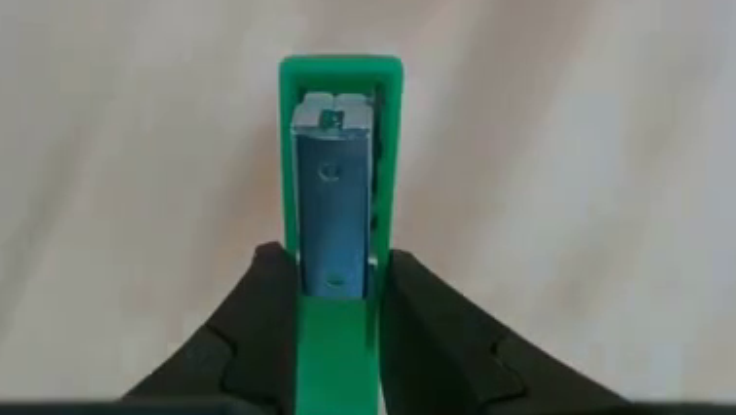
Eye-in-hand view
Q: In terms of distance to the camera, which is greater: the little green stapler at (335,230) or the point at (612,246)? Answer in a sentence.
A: Between the little green stapler at (335,230) and the point at (612,246), the one lying at greater depth is the point at (612,246).
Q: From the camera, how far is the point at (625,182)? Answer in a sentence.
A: Looking through the camera, the point at (625,182) is about 224 millimetres away.
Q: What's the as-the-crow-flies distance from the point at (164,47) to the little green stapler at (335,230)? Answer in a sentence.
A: The straight-line distance between the point at (164,47) and the little green stapler at (335,230) is 107 millimetres.
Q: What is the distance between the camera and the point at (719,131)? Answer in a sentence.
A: In camera coordinates, the point at (719,131) has a depth of 231 millimetres.
